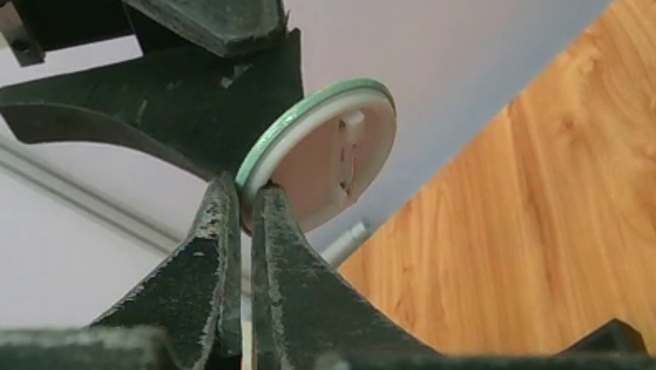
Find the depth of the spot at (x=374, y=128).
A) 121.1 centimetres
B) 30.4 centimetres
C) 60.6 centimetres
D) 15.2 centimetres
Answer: D
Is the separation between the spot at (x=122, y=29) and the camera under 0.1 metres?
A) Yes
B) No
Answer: B
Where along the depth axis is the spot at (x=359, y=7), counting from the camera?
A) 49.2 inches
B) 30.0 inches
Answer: B
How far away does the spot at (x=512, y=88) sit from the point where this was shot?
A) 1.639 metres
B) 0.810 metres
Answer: B
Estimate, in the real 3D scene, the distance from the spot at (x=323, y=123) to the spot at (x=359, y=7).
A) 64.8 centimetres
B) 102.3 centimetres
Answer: A
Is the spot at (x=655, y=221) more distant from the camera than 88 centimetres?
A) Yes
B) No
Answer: B
